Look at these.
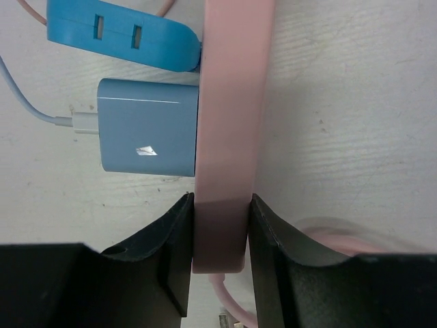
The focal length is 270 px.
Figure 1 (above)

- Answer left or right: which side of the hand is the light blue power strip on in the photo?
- left
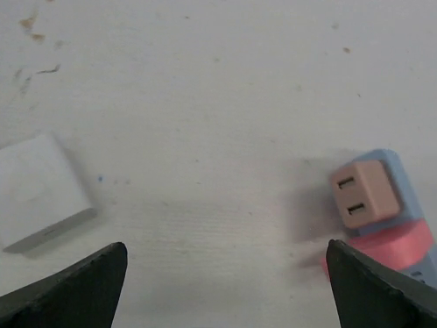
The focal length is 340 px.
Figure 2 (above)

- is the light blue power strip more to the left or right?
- right
